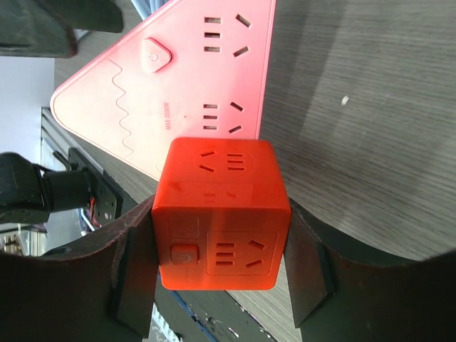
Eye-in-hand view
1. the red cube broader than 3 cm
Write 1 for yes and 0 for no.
1
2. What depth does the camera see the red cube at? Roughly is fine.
13 cm
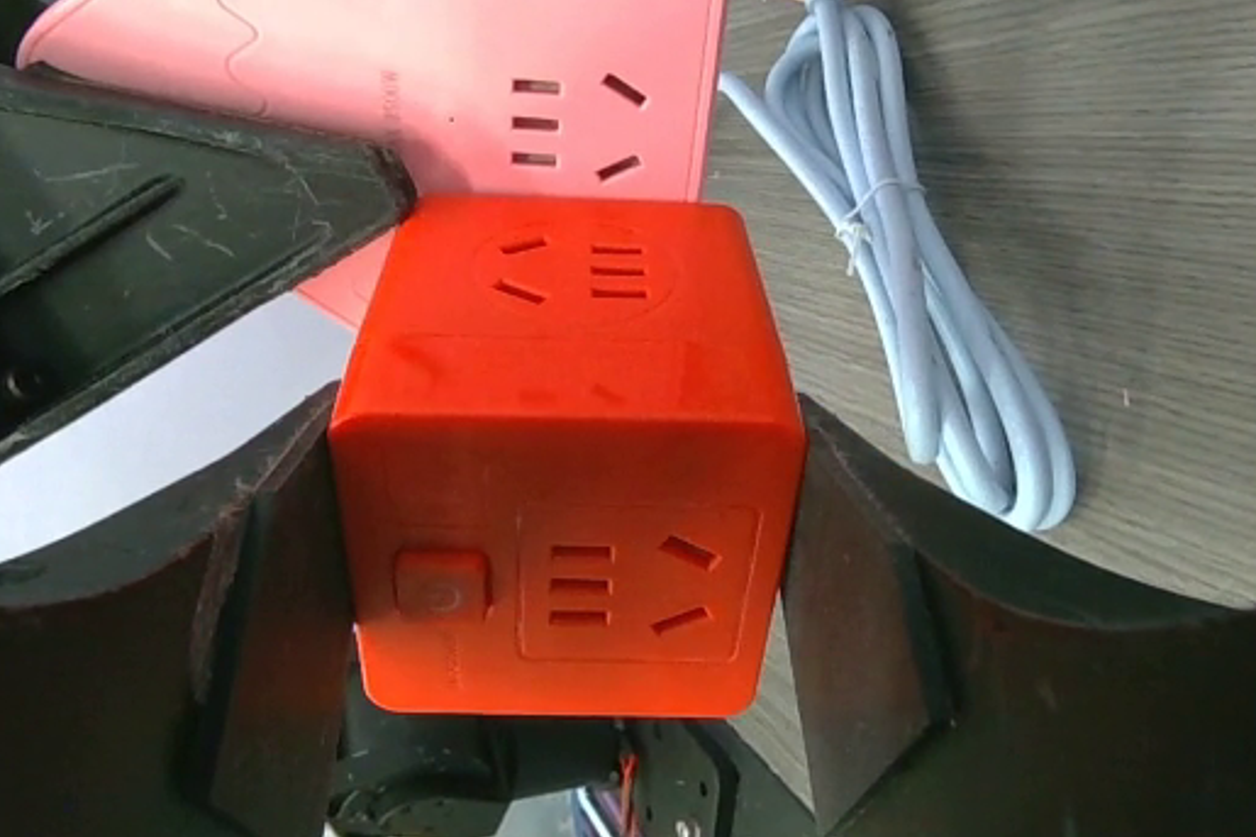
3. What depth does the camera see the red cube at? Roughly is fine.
11 cm
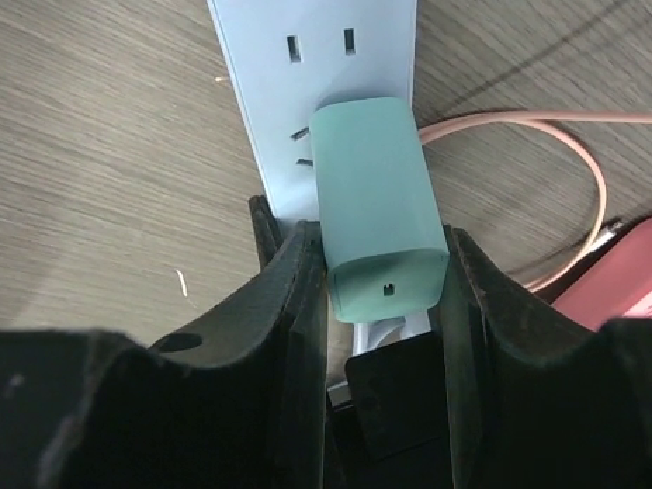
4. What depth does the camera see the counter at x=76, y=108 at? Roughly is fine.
17 cm
